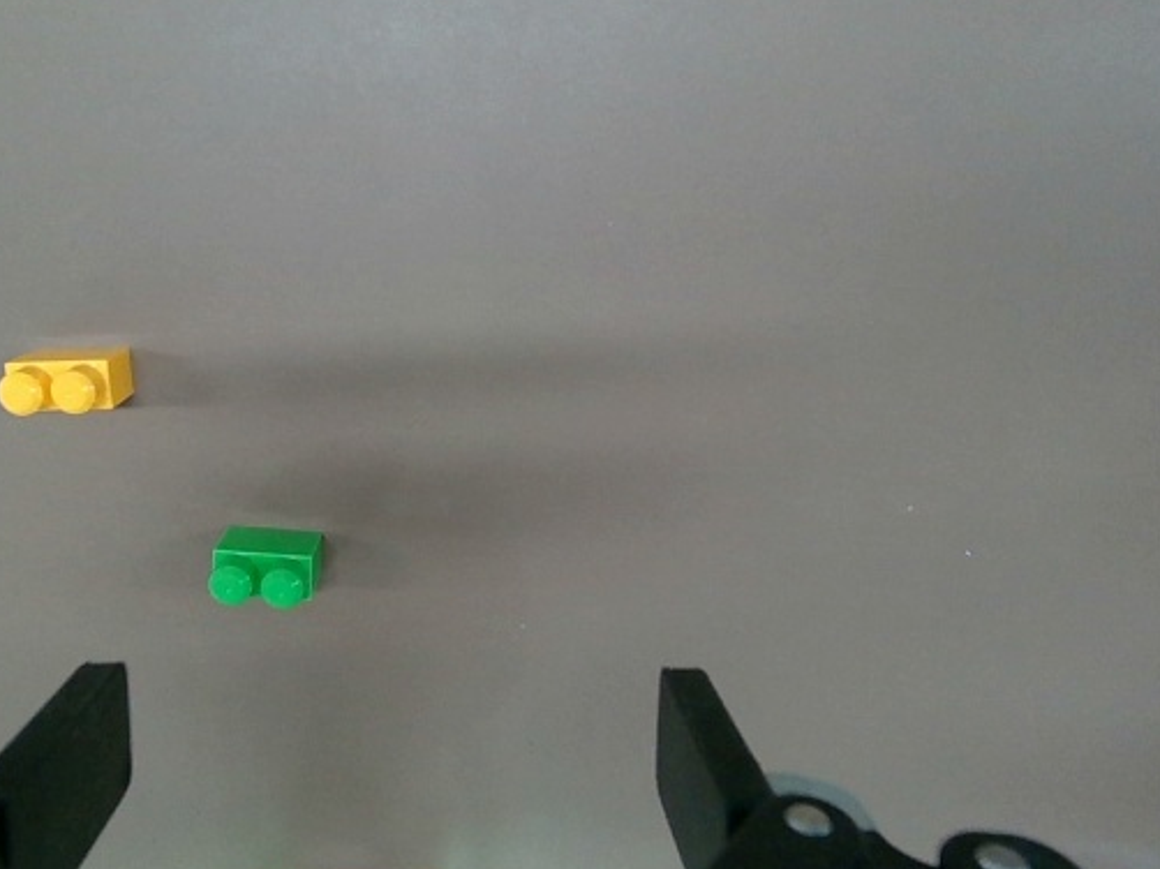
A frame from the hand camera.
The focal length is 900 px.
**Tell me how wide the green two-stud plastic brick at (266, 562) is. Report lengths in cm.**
6 centimetres.

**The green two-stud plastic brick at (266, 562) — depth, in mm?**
556 millimetres.

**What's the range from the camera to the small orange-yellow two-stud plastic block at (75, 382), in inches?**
20 inches.

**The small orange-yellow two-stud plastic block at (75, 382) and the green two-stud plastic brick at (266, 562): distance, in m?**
0.16 metres.

